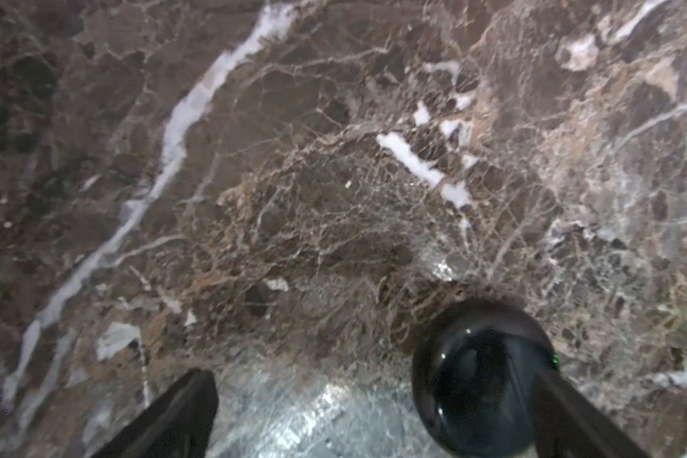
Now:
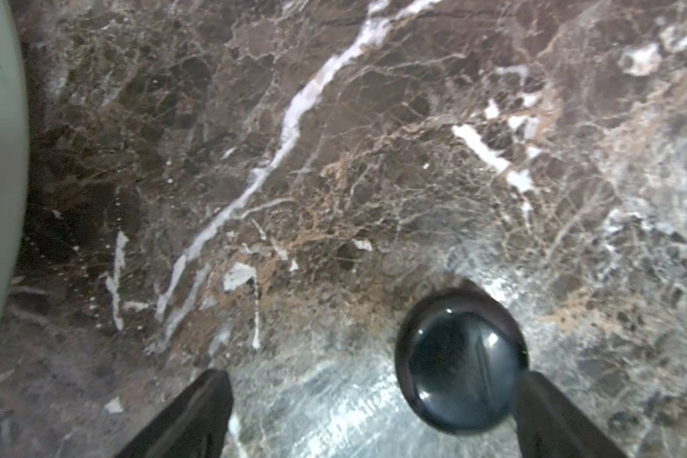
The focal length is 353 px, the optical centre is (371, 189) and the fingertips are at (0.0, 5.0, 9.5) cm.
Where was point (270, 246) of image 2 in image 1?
[157, 297]
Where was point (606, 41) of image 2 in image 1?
[543, 32]
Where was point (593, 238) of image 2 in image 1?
[535, 252]
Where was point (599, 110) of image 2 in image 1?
[537, 110]
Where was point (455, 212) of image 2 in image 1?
[385, 237]
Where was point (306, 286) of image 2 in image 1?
[208, 342]
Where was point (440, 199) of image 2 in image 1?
[366, 223]
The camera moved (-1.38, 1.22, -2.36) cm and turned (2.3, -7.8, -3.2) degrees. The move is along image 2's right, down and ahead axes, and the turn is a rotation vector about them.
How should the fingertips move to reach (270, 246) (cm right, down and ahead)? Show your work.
Match in image 1: (157, 297)
Lens distortion: small
With the camera's turn undone = (157, 297) rotated by (-2.3, 7.8, 3.2) degrees = (210, 294)
Disparity in x = 210 - 270 = -60 px
Pixels from centre = 210 - 371 = -161 px
Depth = (focal length * move right - pixels from centre * move ahead) / disparity = (353 * (-1.38) - (-161) * (-2.36)) / (-60) = (-487.14 - 379.96) / (-60) = -867.1 / (-60) = 14.5 cm
Right of the camera = (x - centre x) * depth / focal length = (270 - 371) * 14.5 / 353 = -4.1 cm
Down from the camera = (y - centre y) * depth / focal length = (246 - 189) * 14.5 / 353 = 2.3 cm
Offset = (right, down, depth) - fingertips = (-4.1, 2.3, 14.5) - (0.0, 5.0, 9.5) = (-4.1, -2.7, 5.0) cm
Between the fingers? no
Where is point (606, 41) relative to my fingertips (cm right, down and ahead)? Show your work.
Match in image 1: (543, 32)
Lens distortion: small
With the camera's turn undone = (543, 32) rotated by (-2.3, 7.8, 3.2) degrees = (612, 48)
Disparity in y = 48 - 41 = 7 px, too small to triangulate
Depth by eye: about 14.6 cm
Right of the camera: about 9.8 cm
Down from the camera: about -5.7 cm
Offset = (right, down, depth) - fingertips = (9.8, -5.7, 14.6) - (0.0, 5.0, 9.5) = (9.8, -10.7, 5.1) cm
Between the fingers? no
